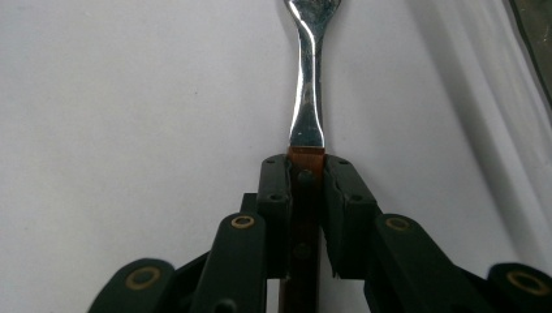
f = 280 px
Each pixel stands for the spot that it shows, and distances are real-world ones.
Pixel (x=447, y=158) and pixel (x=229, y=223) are 3.4 inches apart.
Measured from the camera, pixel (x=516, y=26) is 3.9 inches away.
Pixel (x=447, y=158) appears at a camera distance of 4.2 inches.
